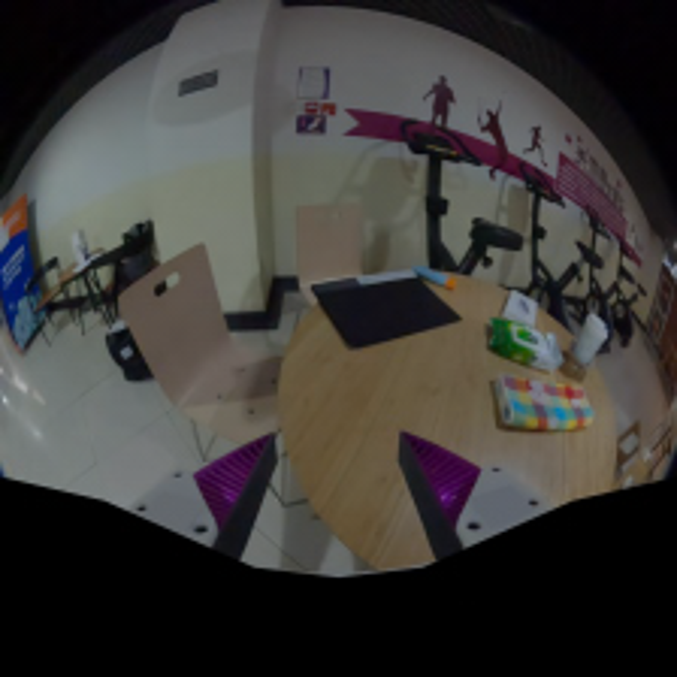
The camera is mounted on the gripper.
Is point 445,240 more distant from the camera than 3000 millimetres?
No.
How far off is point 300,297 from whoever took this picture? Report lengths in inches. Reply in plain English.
Point 300,297 appears at a camera distance of 88.0 inches.
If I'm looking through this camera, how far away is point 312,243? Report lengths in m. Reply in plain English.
In camera coordinates, point 312,243 has a depth of 1.342 metres.
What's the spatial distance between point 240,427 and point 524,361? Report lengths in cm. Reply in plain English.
A string stretched from point 240,427 to point 524,361 would measure 84.5 centimetres.
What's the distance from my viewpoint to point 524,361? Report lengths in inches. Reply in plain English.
Point 524,361 has a depth from the camera of 20.1 inches.
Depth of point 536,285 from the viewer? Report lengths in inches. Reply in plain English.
Looking through the camera, point 536,285 is about 66.5 inches away.
